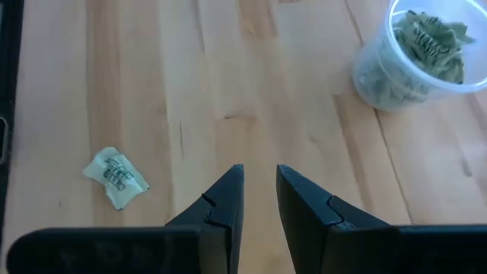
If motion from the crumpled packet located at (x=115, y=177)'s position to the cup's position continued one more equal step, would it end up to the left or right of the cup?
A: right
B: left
A: right

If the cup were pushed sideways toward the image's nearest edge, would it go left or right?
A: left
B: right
B: right

